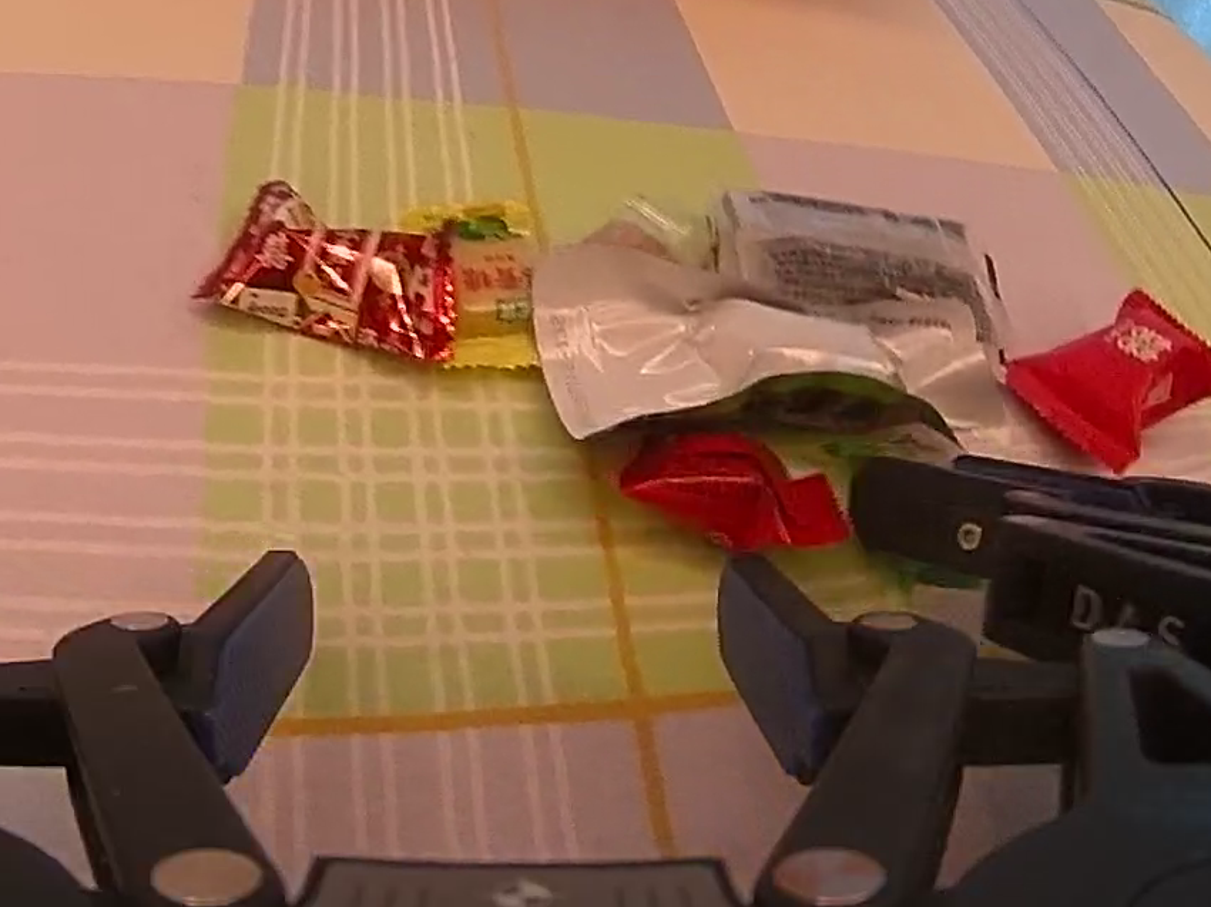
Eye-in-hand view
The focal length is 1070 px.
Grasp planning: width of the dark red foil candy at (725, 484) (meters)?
around 0.021 m
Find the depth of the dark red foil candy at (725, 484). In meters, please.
around 0.198 m
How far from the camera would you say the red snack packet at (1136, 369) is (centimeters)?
around 24.8 cm
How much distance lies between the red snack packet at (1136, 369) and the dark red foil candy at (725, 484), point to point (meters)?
around 0.135 m
